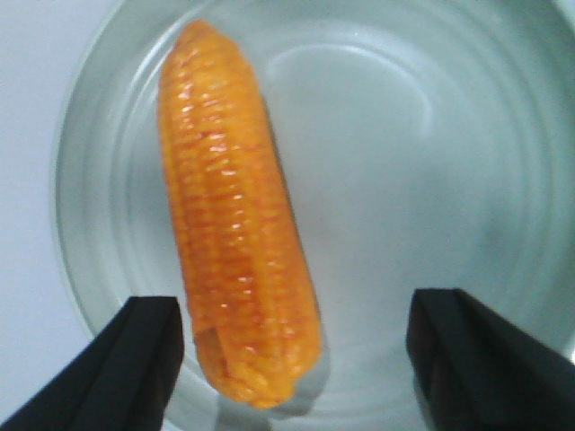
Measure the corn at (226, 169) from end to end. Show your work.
Real size ~ 13.9 cm
Edge pixels: (199, 20), (271, 407)
Apparent size = sqrt((271 - 199)**2 + (407 - 20)**2) = 394 px
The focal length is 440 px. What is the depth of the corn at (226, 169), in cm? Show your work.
Distance = focal length * real size / apparent size = 440 * 13.9 / 394 = 15.5 cm
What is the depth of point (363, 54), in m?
0.168
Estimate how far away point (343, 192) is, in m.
0.173
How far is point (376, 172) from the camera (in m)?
0.169
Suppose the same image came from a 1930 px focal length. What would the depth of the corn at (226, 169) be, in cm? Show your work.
Distance = focal length * real size / apparent size = 1930 * 13.9 / 394 = 68.1 cm
